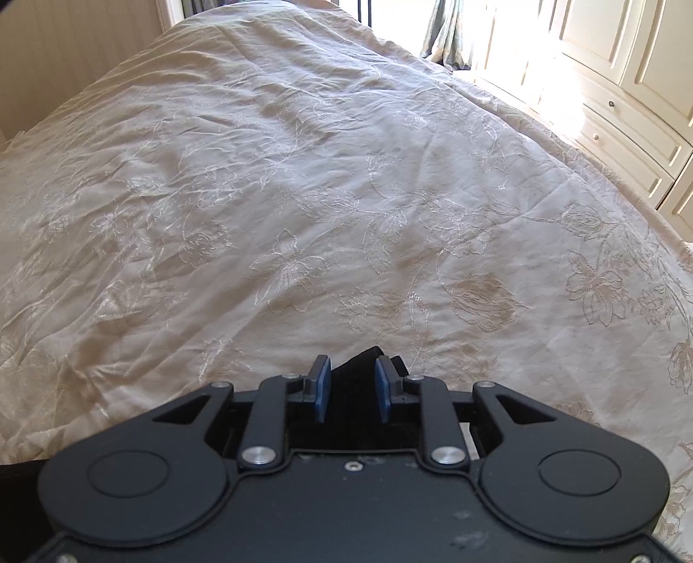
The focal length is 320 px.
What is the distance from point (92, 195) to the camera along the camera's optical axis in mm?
352

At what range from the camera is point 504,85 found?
1.47 m

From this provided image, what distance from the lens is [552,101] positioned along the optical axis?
1.24 metres

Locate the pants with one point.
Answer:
[359, 372]

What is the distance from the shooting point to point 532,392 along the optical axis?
207mm

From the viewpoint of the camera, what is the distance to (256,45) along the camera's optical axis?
25.15 inches

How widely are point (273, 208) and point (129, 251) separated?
0.17 meters

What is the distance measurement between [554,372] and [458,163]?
26.2cm

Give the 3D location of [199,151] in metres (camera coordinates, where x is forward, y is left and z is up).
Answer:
(0.393, 0.221, 0.189)

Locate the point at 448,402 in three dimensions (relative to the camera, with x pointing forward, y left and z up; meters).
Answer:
(0.080, -0.025, -0.031)

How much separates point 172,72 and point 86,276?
25.91 inches

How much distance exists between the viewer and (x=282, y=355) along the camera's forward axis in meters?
0.23

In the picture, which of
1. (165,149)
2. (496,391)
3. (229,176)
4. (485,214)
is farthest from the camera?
(165,149)

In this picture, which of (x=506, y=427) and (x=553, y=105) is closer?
(x=506, y=427)

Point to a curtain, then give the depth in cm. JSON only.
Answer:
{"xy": [450, 30], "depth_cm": 182.7}

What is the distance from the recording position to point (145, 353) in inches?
9.25

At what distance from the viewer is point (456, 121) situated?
423 millimetres

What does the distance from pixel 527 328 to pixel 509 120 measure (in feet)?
1.38

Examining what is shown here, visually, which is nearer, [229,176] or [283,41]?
[229,176]
